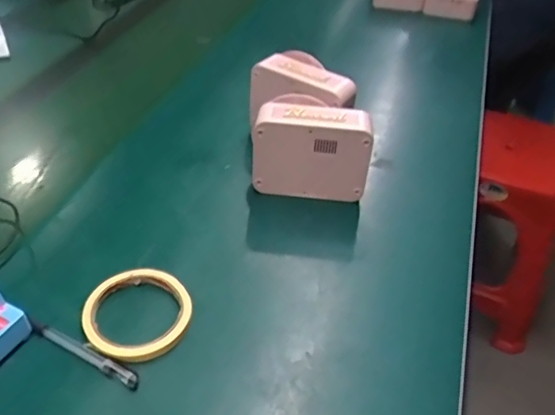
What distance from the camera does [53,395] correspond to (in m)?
0.415

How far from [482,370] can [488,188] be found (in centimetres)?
50.7

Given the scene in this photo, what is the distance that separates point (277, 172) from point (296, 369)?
228 millimetres

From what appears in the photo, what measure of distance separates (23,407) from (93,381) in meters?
0.054

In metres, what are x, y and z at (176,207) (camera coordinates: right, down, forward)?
(-0.113, 0.000, 0.587)

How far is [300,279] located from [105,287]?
182 millimetres

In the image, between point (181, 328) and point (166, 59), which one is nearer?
point (181, 328)

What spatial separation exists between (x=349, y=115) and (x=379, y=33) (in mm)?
666

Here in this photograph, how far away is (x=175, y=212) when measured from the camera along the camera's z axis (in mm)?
583

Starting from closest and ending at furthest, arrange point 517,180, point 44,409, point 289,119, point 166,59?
1. point 44,409
2. point 289,119
3. point 166,59
4. point 517,180

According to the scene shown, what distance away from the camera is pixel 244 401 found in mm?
422

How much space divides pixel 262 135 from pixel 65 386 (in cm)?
30.4

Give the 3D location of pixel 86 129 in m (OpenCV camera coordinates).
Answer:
(-0.284, -0.116, 0.776)

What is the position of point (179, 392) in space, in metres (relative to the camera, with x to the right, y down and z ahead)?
(-0.079, 0.150, 0.423)

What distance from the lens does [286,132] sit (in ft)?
1.826

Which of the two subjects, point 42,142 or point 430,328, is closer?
point 430,328

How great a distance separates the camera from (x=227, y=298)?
0.498 meters

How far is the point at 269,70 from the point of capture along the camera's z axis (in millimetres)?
627

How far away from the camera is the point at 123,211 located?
576mm

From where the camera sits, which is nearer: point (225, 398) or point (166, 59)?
point (225, 398)

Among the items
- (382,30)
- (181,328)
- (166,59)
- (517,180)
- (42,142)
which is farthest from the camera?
(517,180)

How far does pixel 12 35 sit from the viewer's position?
35.47 inches

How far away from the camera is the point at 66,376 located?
1.398 ft
